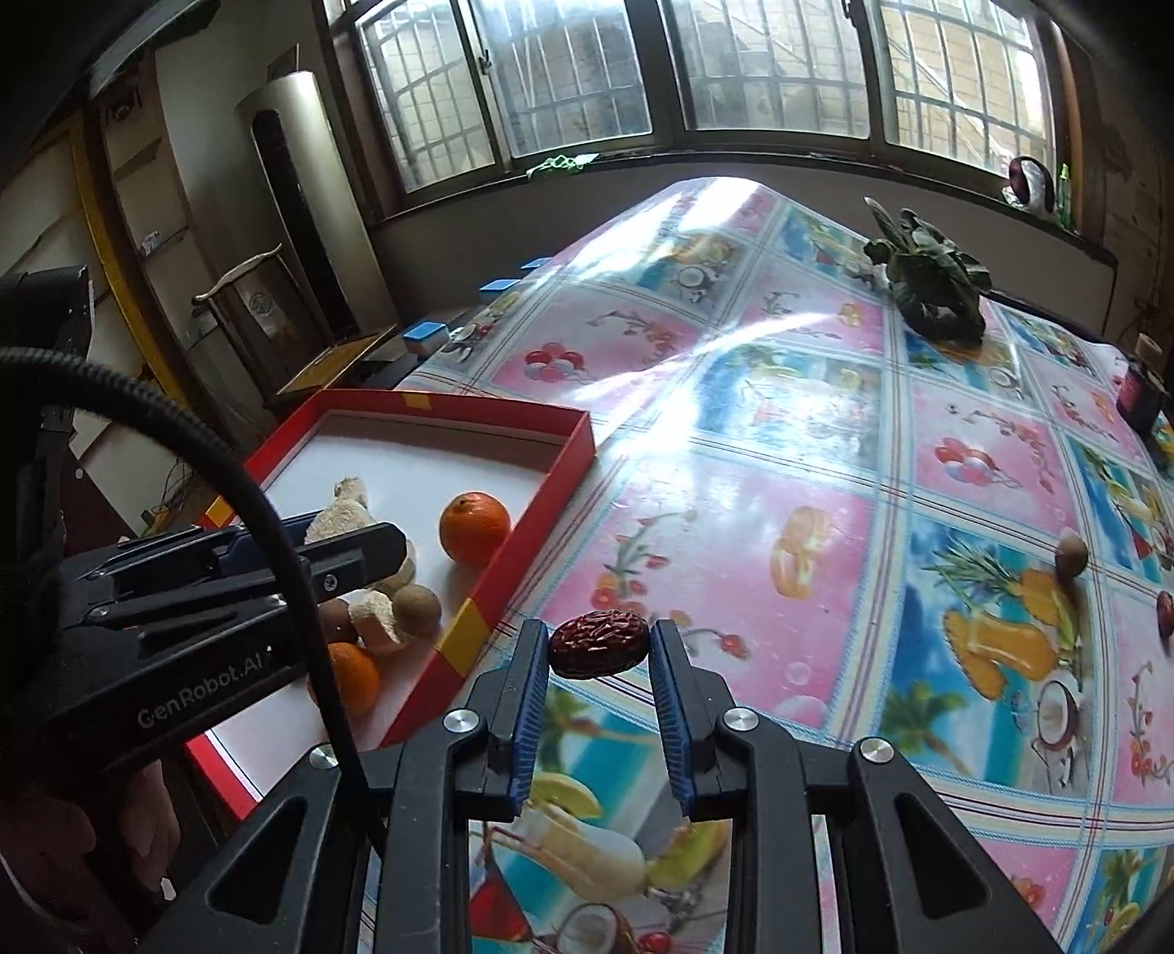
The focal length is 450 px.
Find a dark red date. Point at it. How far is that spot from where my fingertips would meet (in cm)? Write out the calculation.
Where the fingertips would meet: at (594, 646), depth ≈ 12.9 cm
Dark red date: at (600, 644), depth ≈ 12.0 cm
Forward = object depth - fingertip depth = 12.0 - 12.9 = -0.9 cm
Right of the fingertips ≈ 0.2 cm
Down from the fingertips ≈ -0.3 cm
Distance = √(forward² + right² + down²) = √((-0.9)² + 0.2² + (-0.3)²) = 1.0 cm
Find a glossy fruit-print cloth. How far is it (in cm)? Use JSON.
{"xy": [771, 456], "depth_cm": 23.9}
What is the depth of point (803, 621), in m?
0.171
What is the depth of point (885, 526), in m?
0.191
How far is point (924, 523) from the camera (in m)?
0.186
